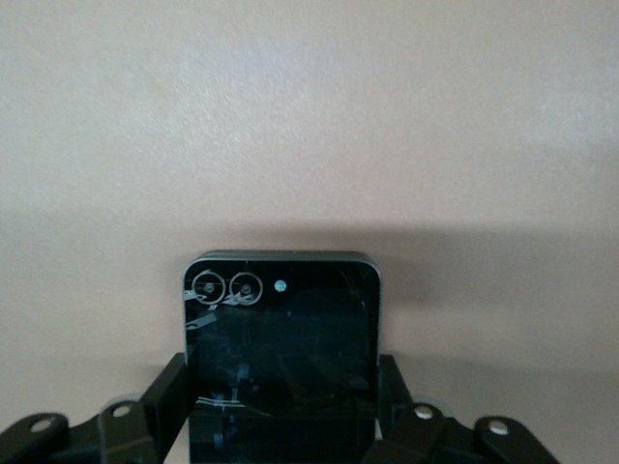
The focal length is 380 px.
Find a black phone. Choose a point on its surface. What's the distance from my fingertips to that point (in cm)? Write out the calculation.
Where the fingertips would meet: pixel (287, 369), depth ≈ 16.4 cm
Black phone: pixel (282, 323), depth ≈ 13.8 cm
Ahead = object depth - fingertip depth = 13.8 - 16.4 = -2.6 cm
Right of the fingertips ≈ 0.0 cm
Down from the fingertips ≈ -2.7 cm
Straight-line distance = √(ahead² + right² + down²) = √((-2.6)² + 0.0² + (-2.7)²) = 3.7 cm
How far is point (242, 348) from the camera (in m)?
0.140
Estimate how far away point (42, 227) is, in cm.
14.9
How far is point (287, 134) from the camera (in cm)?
14.3
